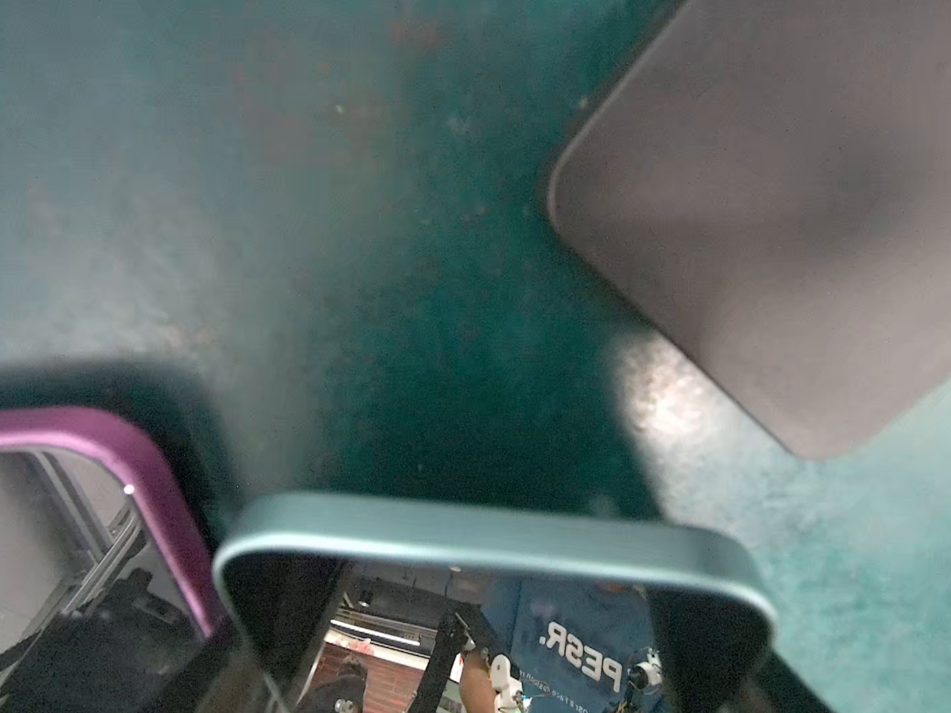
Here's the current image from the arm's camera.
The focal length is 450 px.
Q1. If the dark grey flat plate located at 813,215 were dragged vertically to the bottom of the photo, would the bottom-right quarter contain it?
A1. Yes.

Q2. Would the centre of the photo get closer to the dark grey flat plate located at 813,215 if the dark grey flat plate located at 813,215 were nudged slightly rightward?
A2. No.

